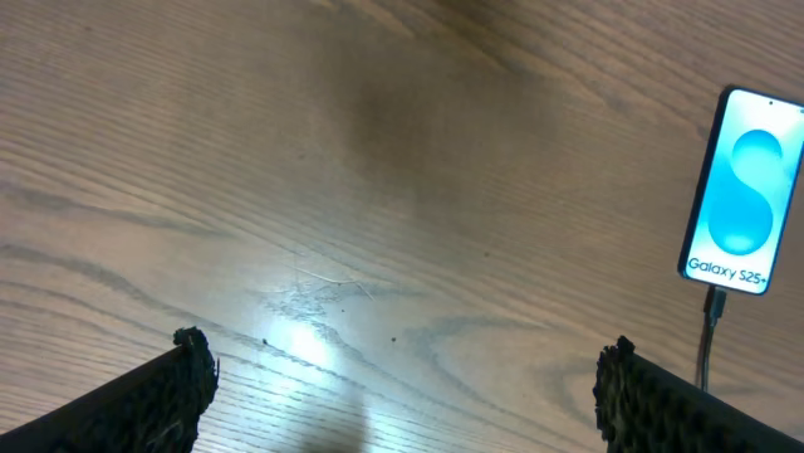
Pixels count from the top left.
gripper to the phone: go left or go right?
Right
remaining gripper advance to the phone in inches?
About 10 in
